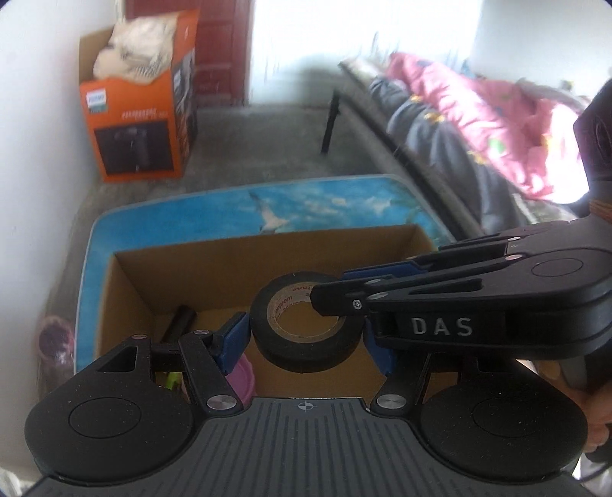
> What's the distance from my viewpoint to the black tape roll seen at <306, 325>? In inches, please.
12.1
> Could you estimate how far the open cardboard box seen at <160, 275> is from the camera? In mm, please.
242
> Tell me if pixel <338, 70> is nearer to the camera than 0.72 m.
Nope.
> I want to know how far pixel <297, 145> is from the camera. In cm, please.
144.1
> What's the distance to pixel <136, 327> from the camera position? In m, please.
0.229
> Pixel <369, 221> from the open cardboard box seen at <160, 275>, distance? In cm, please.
31.3
